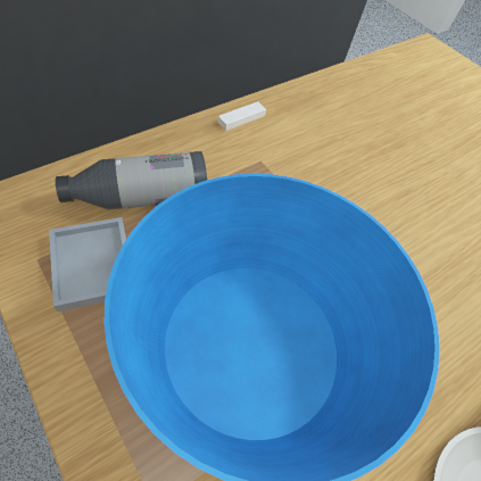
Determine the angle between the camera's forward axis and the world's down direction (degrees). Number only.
34
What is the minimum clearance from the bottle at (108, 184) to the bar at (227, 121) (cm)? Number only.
9.8
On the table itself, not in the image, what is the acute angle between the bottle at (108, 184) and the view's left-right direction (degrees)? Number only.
13
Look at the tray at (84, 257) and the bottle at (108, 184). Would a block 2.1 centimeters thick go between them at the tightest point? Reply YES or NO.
NO
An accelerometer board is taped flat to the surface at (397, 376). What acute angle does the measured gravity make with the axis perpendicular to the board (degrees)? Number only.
76
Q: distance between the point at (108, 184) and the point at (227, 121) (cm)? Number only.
22.0
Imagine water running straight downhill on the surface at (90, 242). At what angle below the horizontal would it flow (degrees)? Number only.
0
